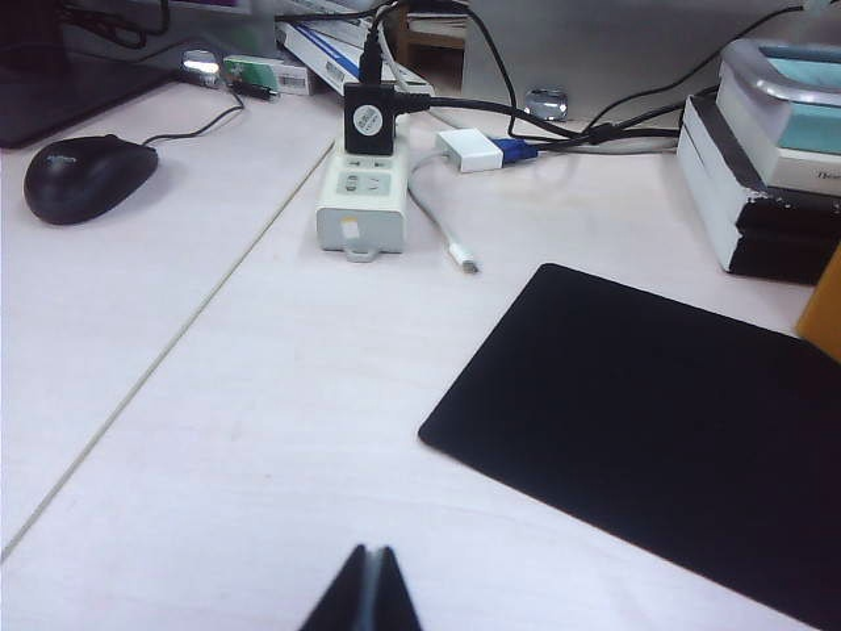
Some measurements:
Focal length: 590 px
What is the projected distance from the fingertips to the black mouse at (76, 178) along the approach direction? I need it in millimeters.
Estimated 327 millimeters.
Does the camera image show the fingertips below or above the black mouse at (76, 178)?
The fingertips appear below the black mouse at (76, 178) in the camera image.
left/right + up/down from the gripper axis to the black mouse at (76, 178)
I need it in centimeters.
Shift 23.0 centimeters to the left and 3.3 centimeters down.
